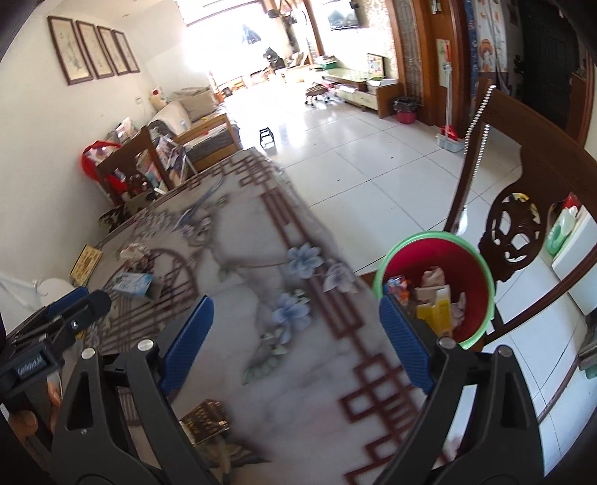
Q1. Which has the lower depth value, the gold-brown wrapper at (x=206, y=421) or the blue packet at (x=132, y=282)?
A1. the gold-brown wrapper

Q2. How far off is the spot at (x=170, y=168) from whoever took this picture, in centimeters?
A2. around 144.4 centimeters

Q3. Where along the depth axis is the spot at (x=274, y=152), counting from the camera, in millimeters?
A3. around 2212 millimeters

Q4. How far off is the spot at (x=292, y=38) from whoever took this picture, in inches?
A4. around 135.6 inches

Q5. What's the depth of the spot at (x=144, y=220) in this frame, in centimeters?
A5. around 60.8 centimeters

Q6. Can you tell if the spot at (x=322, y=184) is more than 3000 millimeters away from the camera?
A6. no

